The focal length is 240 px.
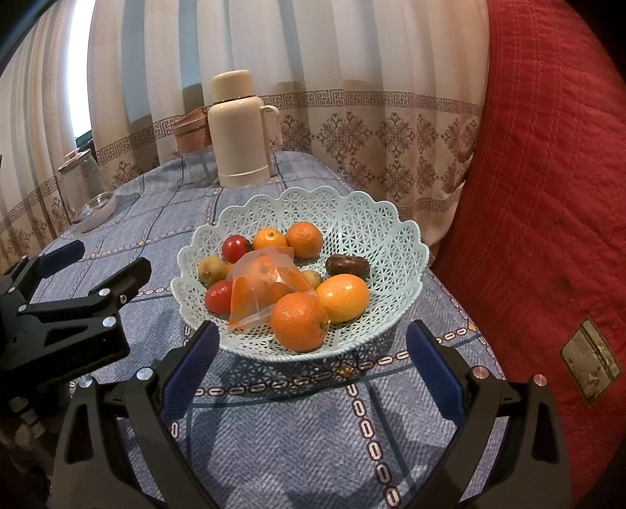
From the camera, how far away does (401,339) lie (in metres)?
0.177

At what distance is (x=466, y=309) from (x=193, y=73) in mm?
1329

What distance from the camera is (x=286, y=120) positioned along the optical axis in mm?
641

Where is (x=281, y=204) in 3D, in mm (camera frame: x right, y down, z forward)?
(-35, -62, 284)

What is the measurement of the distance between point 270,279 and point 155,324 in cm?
13.9

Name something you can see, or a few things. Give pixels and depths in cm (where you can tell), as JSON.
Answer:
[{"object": "red quilt", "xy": [548, 176]}, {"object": "cream thermos", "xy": [241, 129], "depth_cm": 40.6}, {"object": "glass jar", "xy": [84, 188]}, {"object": "clear plastic bag", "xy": [266, 290]}, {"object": "pale blue lattice basket", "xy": [364, 219], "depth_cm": 26.0}, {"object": "dark brown fruit", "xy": [347, 266], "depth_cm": 20.2}]

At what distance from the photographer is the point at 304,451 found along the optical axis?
10.8 centimetres

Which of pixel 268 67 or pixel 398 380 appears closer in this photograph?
pixel 398 380

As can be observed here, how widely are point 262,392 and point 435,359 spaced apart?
0.121 meters

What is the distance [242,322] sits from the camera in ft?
0.559

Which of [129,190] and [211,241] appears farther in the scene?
[129,190]

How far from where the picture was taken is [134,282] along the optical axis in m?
0.117

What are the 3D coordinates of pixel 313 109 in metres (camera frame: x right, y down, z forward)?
(0.010, -0.425, 0.603)

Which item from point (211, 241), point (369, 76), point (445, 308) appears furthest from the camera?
point (369, 76)

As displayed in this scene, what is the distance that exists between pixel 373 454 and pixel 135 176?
0.861 metres

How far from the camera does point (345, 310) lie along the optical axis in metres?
0.173

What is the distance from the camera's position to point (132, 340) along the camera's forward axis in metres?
0.182

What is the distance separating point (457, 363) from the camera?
0.070m
